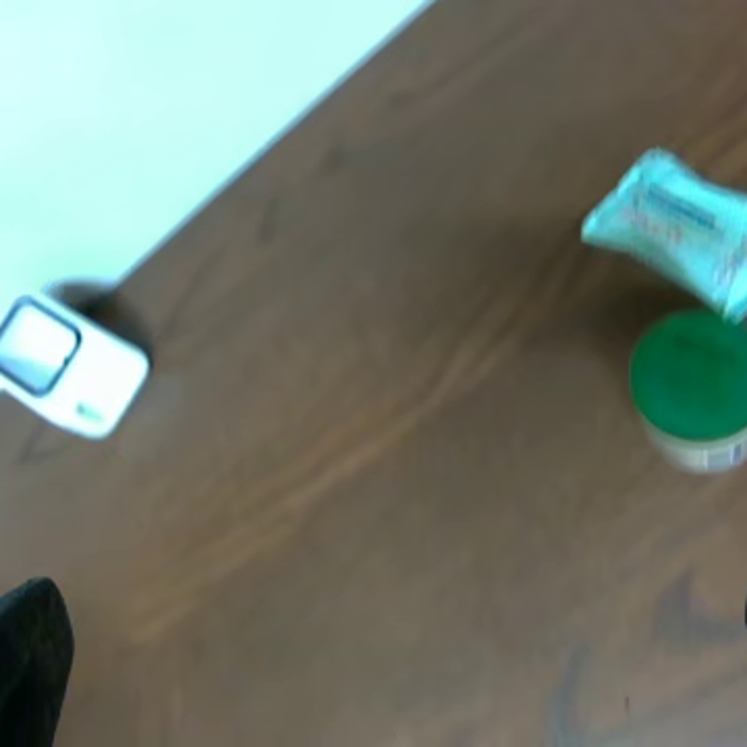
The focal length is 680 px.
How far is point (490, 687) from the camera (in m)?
0.405
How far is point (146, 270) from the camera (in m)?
0.682
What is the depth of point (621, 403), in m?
0.431
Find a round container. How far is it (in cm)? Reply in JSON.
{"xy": [698, 360], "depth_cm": 34.1}
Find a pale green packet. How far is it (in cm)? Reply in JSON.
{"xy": [712, 235], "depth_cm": 41.5}
